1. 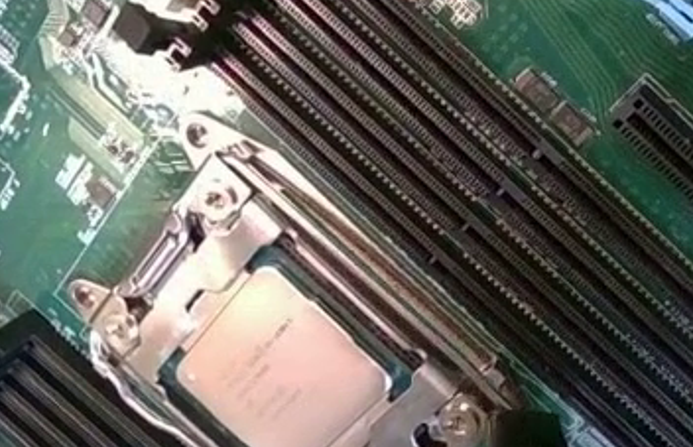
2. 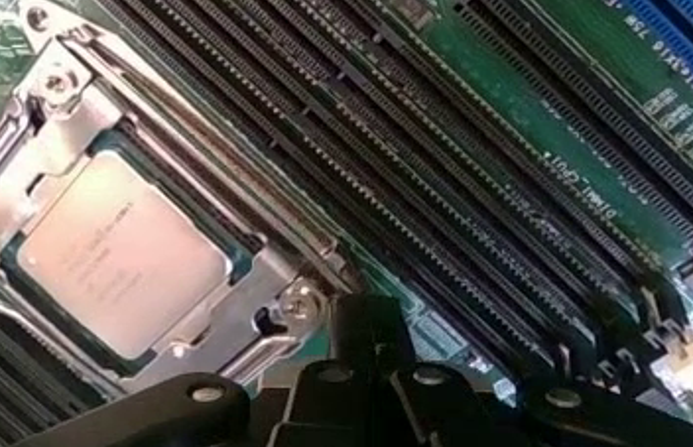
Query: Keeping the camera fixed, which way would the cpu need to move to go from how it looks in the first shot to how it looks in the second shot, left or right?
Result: Left
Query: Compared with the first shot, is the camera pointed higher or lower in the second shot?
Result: Lower
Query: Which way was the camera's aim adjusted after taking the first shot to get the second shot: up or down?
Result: Down
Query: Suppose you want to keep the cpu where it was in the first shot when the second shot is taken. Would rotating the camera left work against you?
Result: No
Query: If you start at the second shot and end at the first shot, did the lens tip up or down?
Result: Up
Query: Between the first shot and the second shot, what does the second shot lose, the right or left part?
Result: Left
